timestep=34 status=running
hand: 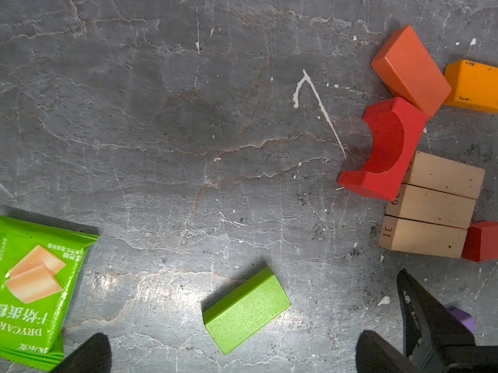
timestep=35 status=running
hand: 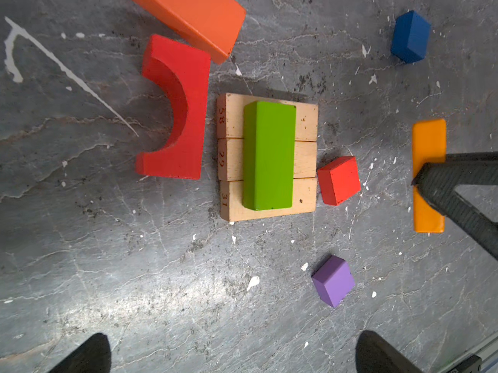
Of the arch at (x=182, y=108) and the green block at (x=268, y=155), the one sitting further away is the green block.
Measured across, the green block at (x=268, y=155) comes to 1.3 in.
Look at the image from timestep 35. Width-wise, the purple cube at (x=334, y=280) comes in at 1.4 in.
